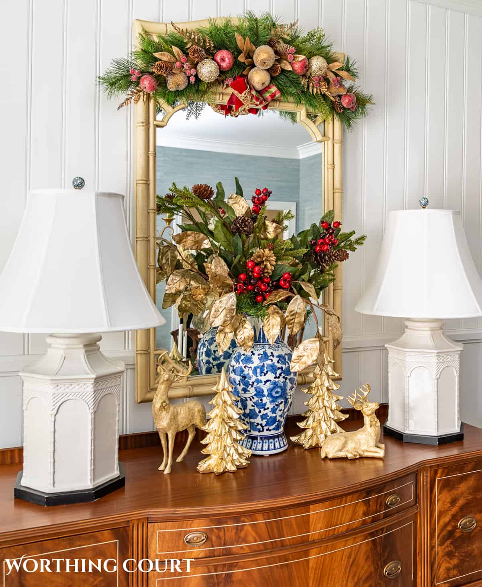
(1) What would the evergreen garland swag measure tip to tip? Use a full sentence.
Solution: Taking its longest dimension, the evergreen garland swag measures about 0.75 m.
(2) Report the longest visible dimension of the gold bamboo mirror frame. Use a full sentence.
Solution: In the real world, the longest dimension of the gold bamboo mirror frame is about 1.14 m.
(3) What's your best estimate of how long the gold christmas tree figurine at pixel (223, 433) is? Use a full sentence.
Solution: From one end to the other, the gold christmas tree figurine at pixel (223, 433) is roughly 0.29 m.
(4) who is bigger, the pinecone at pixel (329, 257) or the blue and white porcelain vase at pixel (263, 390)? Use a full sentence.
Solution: If the pinecone at pixel (329, 257) and the blue and white porcelain vase at pixel (263, 390) were placed side by side, the bigger would be the blue and white porcelain vase.
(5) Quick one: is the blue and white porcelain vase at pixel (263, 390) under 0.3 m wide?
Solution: yes
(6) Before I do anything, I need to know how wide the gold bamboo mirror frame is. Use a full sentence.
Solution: The width across the gold bamboo mirror frame works out to 0.64 m.
